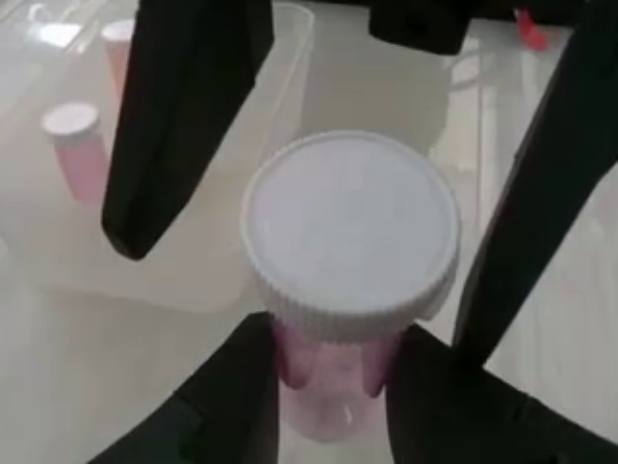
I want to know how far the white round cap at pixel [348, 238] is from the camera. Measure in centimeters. 7.5 cm
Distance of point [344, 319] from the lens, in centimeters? 7.1 cm
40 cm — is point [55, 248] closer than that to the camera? yes
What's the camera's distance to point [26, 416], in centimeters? 24.8 cm
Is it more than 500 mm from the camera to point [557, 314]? no
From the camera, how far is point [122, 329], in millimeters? 280 mm
